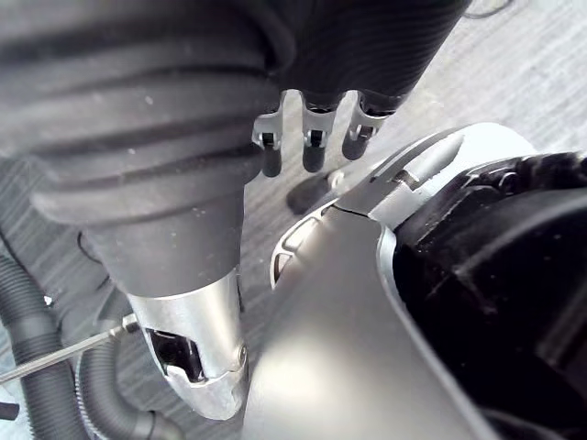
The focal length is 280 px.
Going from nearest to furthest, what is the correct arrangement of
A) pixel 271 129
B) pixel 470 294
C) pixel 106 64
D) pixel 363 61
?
pixel 106 64 < pixel 470 294 < pixel 363 61 < pixel 271 129

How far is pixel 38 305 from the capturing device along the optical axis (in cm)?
78.4

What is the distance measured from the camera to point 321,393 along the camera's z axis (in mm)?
63

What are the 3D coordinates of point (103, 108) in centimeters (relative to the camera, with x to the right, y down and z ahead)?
(-2.2, -1.4, 3.3)

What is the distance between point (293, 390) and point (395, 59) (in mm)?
85

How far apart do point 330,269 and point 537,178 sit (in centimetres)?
5.9

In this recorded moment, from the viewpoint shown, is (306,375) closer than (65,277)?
Yes

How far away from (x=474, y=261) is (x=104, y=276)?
0.87 meters

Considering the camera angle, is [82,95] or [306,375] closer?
[82,95]

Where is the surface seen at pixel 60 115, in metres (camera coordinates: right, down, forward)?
(-0.026, -0.013, 0.032)

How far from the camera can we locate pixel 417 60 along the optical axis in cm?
7.4

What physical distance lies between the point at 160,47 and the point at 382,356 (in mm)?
61

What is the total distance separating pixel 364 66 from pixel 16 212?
3.389ft

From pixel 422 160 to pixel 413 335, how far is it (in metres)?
0.08

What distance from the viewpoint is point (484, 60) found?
52.6 cm

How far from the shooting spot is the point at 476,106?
0.54 meters

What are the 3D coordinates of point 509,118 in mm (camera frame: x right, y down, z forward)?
(428, -215, 533)

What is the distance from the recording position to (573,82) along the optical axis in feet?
1.67

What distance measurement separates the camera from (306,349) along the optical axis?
70 millimetres

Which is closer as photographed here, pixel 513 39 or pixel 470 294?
pixel 470 294

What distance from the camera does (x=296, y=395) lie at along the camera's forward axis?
0.211 ft

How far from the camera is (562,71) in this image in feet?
1.67

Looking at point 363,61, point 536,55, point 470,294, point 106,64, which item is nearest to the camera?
point 106,64
